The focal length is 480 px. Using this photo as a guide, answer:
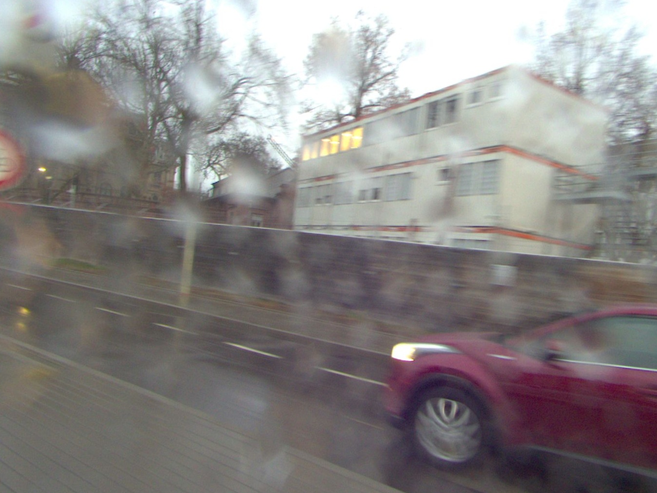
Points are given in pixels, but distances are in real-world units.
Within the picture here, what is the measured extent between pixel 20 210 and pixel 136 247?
13.8 meters

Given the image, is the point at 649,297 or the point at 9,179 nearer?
the point at 9,179

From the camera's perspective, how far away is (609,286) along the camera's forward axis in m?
9.29

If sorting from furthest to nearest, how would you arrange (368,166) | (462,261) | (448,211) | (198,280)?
(368,166) > (448,211) > (198,280) > (462,261)

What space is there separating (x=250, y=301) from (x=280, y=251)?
5.35ft

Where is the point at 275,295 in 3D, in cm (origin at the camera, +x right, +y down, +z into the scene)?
(-153, 137, 1417)

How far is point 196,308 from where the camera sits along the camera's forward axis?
11563mm

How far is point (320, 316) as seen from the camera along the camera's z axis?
11.7 m

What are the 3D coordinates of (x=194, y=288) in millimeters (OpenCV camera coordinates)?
(-4388, 1340, 16144)

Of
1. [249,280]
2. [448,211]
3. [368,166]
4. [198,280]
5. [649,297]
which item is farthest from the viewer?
[368,166]

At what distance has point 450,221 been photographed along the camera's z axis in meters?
18.6

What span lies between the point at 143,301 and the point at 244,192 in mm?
37999

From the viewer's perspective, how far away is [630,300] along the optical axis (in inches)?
361

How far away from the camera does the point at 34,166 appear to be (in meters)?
5.04

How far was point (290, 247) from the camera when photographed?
13986mm

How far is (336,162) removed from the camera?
2736 cm

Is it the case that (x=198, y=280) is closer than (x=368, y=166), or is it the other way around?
(x=198, y=280)

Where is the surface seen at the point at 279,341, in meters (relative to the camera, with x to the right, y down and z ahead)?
(-0.94, 1.79, 9.47)

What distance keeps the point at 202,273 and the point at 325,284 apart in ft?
16.2

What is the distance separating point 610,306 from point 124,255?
16.2 metres

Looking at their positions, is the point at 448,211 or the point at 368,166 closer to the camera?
the point at 448,211

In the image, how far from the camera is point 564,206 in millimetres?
18281

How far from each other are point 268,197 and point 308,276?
3775cm
